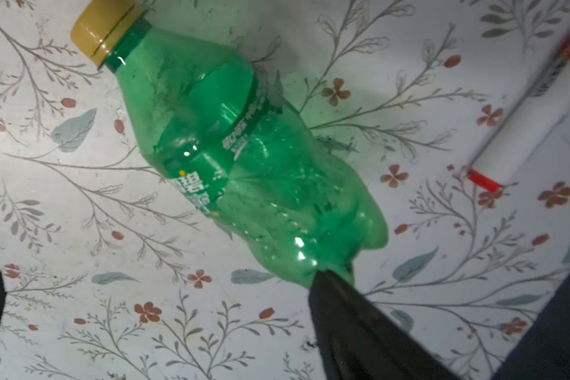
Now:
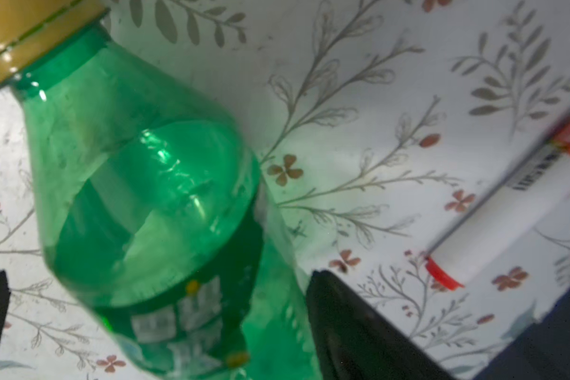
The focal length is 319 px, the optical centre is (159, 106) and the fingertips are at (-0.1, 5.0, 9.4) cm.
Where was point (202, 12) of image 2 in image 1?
out of view
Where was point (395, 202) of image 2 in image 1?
[431, 118]
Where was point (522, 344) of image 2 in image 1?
out of view
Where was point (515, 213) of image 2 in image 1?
[537, 116]
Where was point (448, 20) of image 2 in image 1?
out of view
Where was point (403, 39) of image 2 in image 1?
out of view
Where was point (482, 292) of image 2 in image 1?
[530, 209]
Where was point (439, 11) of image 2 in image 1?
out of view
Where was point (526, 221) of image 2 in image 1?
[547, 121]
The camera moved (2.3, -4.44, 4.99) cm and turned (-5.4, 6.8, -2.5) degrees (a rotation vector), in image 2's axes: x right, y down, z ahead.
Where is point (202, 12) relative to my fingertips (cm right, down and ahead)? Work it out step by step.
In image 1: out of view, so can't triangulate
Estimated depth: about 10.3 cm
Right of the camera = (x - centre x) * depth / focal length = (202 - 159) * 10.3 / 319 = 1.4 cm
Down from the camera = (y - centre y) * depth / focal length = (12 - 106) * 10.3 / 319 = -3.0 cm
Offset = (right, down, depth) - fingertips = (1.4, -3.0, 10.3) - (-0.1, 5.0, 9.4) = (1.5, -8.0, 0.9) cm
Is that point where the fingertips would close? no
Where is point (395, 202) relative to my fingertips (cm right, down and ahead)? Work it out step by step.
In image 1: (431, 118)
Lens distortion: small
Corrected for the turn = (431, 118) rotated by (5.4, -6.8, 2.5) degrees = (371, 98)
Disparity in y = 98 - 202 = -104 px
Pixels from centre = 98 - 106 = -8 px
Depth = (focal length * move down - pixels from centre * move ahead) / disparity = (319 * (-4.44) - (-8) * 4.99) / (-104) = (-1416.36 - (-39.92)) / (-104) = -1376.44 / (-104) = 13.2 cm
Right of the camera: about 9.8 cm
Down from the camera: about 3.8 cm
Offset = (right, down, depth) - fingertips = (9.8, 3.8, 13.2) - (-0.1, 5.0, 9.4) = (9.9, -1.2, 3.8) cm
Is that point where the fingertips would close? no
